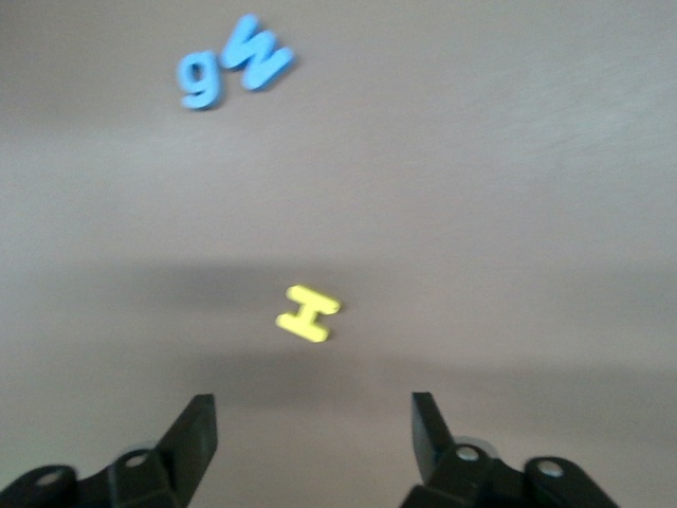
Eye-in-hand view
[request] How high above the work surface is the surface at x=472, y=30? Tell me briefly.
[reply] It's 0.0 in up.
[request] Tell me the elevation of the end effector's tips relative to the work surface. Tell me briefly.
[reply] The drop is 4.0 in.
